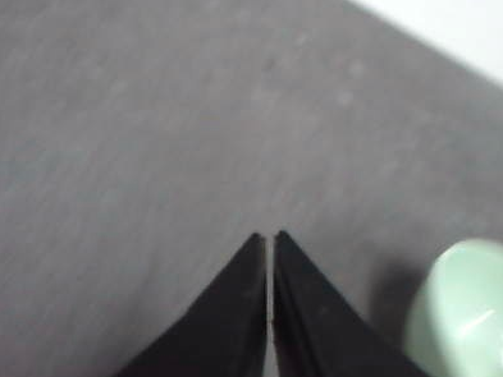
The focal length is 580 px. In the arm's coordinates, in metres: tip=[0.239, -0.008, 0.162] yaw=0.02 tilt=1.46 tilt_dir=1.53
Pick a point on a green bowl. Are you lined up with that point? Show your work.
Green bowl: at (498, 330)
Going straight down, the gripper lands: below the picture
Error right in the picture ≈ 0.206 m
Error up in the picture ≈ 0.146 m
Picture right, in the arm's axes = (cos(yaw), sin(yaw)) = (cos(0.02), sin(0.02)) = (1.000, 0.020)
Picture up, in the arm's axes = (-sin(yaw), cos(yaw)) = (-0.020, 1.000)
Move = error right × picture right + error up × picture up = 0.206 × (1.000, 0.020) + 0.146 × (-0.020, 1.000) = (0.203, 0.150) m
Target = tip + move = (0.239, -0.008) + (0.203, 0.150) = (0.442, 0.142) m
Length of the move = √(0.203² + 0.150²) = 0.252 m
Lined up (within 0.02 m)? 0.252 ≥ 0.02, so no
